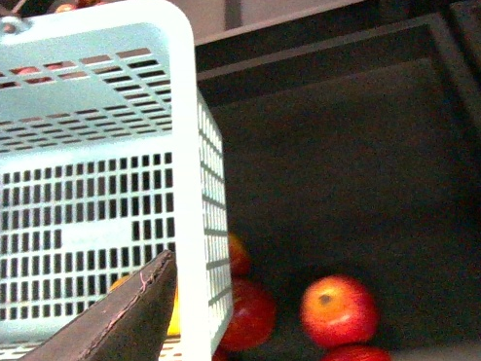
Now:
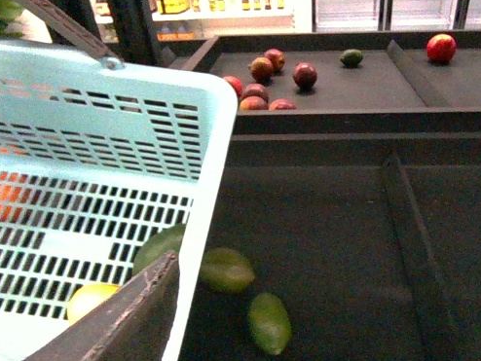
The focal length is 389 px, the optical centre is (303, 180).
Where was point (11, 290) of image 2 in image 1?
[52, 295]
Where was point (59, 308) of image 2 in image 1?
hidden
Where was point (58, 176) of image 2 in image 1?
[49, 164]
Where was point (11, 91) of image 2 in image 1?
out of view
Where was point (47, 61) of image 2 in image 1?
out of view
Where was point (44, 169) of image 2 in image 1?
[32, 161]
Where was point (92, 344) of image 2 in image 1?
on the gripper
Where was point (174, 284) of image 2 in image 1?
on the gripper
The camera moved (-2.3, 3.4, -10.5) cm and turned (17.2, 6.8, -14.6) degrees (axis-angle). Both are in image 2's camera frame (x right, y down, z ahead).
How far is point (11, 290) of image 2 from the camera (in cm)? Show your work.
Same point in image 1: (52, 295)
Lens distortion: small
Without the rotation = (52, 295) rotated by (-17.2, -6.8, 14.6) degrees = (-102, 362)
Parallax in x = -102 - 11 = -113 px
Pixels from centre = -102 - 303 = -405 px
Depth = (focal length * move right - pixels from centre * move ahead) / parallax = (389 * (-2.3) - (-405) * (-10.5)) / (-113) = (-894.7 - 4252.5) / (-113) = -5147.2 / (-113) = 45.6 cm
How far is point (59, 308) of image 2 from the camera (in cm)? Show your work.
Same point in image 1: hidden, so can't triangulate
Depth ~ 46.4 cm
